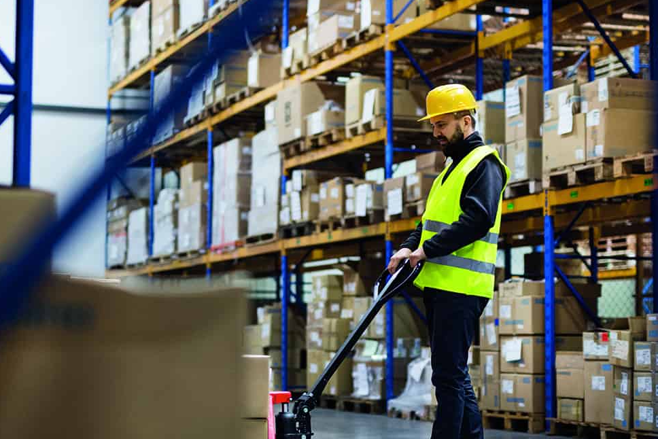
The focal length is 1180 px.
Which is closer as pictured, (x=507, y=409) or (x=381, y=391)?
(x=507, y=409)

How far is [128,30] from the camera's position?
18.8 meters

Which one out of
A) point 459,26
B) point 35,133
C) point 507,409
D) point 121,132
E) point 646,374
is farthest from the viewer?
point 35,133

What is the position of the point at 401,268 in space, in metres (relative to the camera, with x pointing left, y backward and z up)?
(-0.35, -5.64, -0.24)

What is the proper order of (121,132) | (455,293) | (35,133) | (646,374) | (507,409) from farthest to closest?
(35,133), (507,409), (646,374), (455,293), (121,132)

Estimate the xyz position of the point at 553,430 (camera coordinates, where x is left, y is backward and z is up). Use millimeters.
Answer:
(-1715, -9048, -1614)

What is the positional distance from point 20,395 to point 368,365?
1006cm

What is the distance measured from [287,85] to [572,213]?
362 cm

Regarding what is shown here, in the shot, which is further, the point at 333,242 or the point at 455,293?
the point at 333,242

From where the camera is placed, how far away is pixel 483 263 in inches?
218

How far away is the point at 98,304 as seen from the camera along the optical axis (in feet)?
7.15

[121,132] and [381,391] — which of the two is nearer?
[121,132]

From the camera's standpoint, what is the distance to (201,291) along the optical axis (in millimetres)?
2281

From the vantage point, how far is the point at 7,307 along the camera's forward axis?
6.18 feet

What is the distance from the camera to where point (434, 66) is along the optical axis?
12.7 metres

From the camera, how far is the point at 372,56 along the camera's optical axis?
1235 centimetres

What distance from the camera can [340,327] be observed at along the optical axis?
12503mm

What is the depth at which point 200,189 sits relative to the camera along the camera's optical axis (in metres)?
15.4

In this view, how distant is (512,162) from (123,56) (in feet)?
34.1

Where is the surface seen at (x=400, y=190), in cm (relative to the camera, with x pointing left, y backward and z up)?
(-67, -1109, 27)

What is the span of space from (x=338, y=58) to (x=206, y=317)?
33.7 feet

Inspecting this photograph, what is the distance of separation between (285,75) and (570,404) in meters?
6.09

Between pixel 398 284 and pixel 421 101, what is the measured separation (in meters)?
6.55
